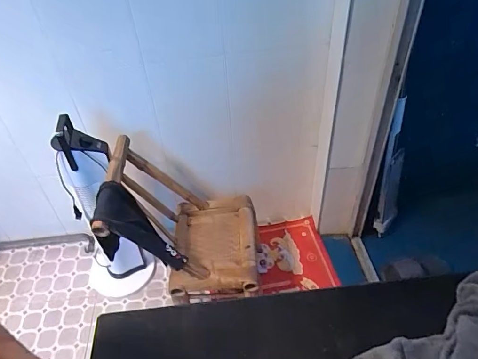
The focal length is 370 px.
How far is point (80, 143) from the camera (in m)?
1.102
